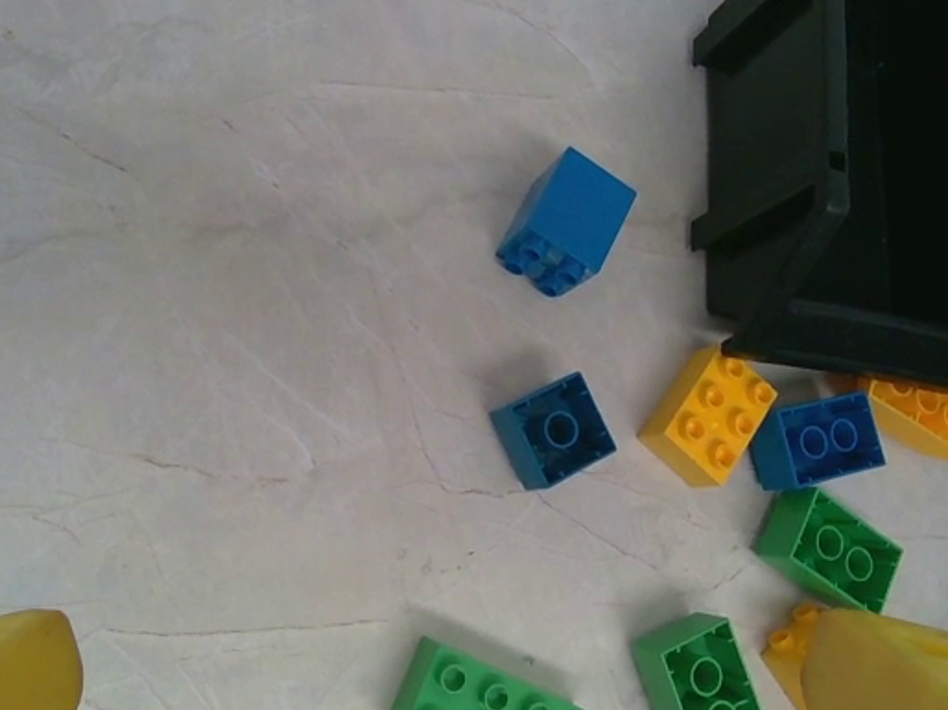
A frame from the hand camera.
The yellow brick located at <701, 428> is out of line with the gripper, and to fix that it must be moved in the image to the left.
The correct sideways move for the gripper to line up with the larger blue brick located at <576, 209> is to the right.
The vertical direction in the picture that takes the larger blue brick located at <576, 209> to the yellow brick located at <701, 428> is down.
